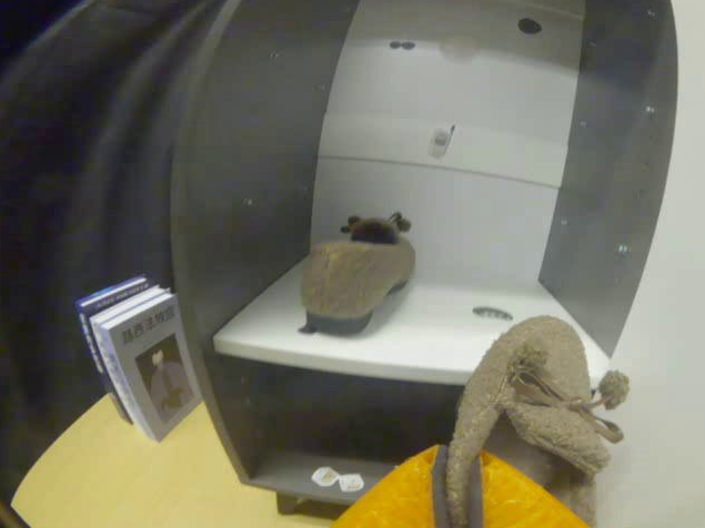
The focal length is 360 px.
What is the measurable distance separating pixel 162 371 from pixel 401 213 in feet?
1.565

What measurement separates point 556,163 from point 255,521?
2.354 feet

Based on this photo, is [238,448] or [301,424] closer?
[238,448]

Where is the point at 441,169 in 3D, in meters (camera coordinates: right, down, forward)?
(0.115, -0.154, 0.483)

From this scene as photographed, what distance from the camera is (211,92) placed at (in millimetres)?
215

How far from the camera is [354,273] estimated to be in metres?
0.278

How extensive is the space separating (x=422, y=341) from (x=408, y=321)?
37mm

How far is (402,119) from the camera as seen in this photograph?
480mm

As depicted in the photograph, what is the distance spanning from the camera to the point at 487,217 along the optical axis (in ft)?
1.591

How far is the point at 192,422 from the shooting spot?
555 millimetres

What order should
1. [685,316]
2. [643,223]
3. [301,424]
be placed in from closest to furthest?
[685,316] < [643,223] < [301,424]

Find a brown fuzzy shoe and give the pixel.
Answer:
(539,407)

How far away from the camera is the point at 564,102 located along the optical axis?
0.422 metres

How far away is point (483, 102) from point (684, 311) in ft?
1.382

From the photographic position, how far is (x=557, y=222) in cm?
43.9

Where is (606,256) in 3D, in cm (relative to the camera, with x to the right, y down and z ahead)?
(24.3, -1.5, 29.2)

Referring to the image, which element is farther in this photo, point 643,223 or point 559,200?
point 559,200

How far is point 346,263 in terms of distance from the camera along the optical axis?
10.83 inches

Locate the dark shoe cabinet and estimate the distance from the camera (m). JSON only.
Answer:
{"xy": [244, 174], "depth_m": 0.306}
